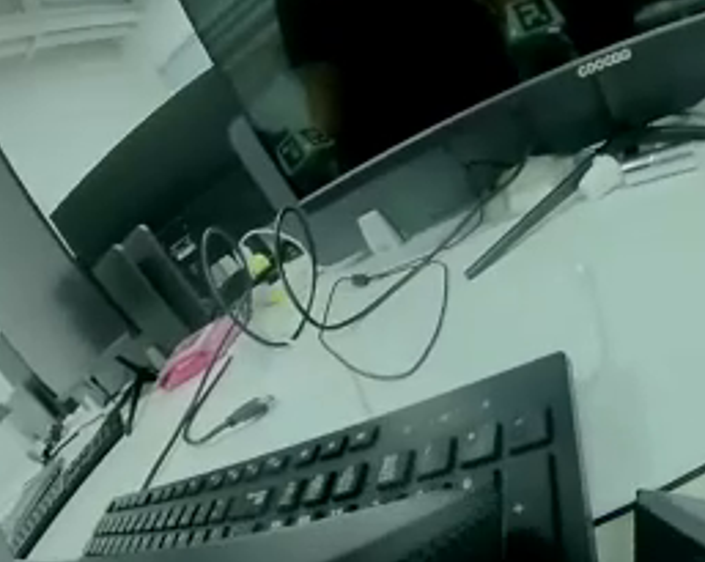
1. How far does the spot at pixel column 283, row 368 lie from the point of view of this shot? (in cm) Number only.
47
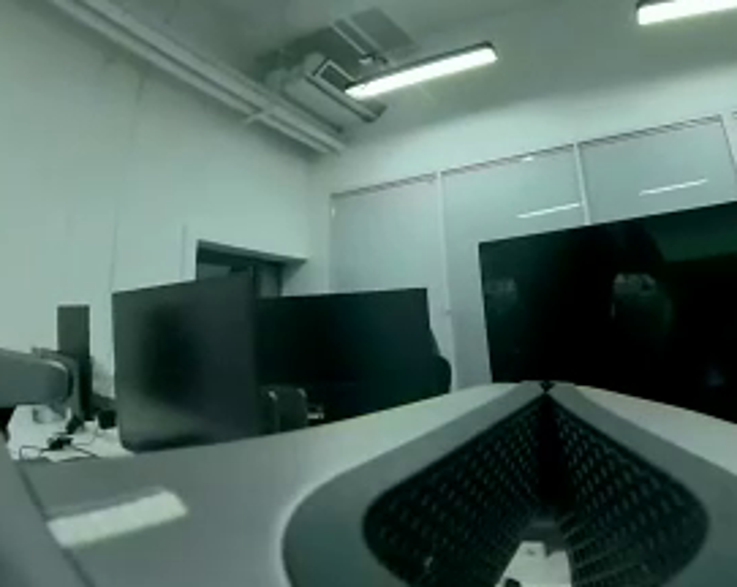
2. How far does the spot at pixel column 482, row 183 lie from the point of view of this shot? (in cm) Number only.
309
